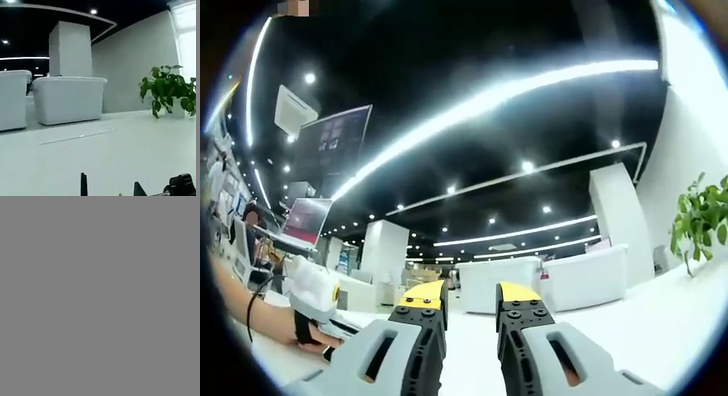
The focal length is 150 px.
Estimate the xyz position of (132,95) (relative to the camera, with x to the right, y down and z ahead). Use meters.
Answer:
(0.753, -0.068, 3.314)

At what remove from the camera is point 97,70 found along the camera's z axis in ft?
14.46

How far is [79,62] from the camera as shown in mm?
3068

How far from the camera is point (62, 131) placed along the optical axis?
0.58 meters

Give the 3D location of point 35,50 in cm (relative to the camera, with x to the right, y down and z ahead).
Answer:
(-192.3, -156.8, 442.0)

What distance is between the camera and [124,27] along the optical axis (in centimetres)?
341.4

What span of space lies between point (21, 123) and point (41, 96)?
16.9 cm

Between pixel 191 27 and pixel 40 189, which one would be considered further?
pixel 191 27

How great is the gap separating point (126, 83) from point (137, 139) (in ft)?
10.26

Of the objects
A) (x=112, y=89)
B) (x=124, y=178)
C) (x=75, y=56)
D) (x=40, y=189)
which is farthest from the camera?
(x=112, y=89)

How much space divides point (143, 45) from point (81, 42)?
1.32 m

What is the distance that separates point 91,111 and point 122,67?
2.87m

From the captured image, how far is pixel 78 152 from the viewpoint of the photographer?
0.33m

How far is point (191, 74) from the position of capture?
2183mm

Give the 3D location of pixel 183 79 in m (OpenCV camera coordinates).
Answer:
(0.538, -0.135, 0.854)

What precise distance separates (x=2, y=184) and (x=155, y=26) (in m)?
3.30

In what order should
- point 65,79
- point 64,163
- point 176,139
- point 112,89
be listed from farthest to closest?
1. point 112,89
2. point 65,79
3. point 176,139
4. point 64,163

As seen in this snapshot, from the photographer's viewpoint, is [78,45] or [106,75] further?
[106,75]

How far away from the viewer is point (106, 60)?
404.2 cm

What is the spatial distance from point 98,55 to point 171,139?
4132 millimetres

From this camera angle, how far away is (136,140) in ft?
1.33

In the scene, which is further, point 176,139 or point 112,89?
point 112,89

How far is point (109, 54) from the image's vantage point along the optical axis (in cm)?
392.9
